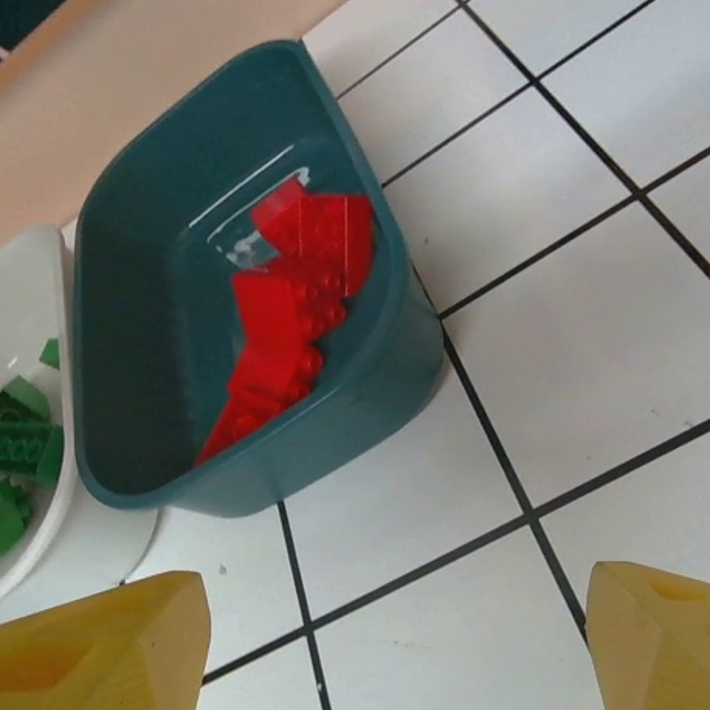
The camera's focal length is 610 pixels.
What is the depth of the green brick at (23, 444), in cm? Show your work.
Physical size: about 3.1 cm
Edge pixels: (18, 475), (28, 423)
Apparent size = sqrt((28 - 18)^2 + (475 - 423)^2) = 53 px
Distance from the camera = focal length * physical size / apparent size = 610 * 3.1 / 53 = 35.7 cm
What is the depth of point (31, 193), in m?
0.485
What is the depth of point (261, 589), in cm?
26.1
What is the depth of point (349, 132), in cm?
25.8
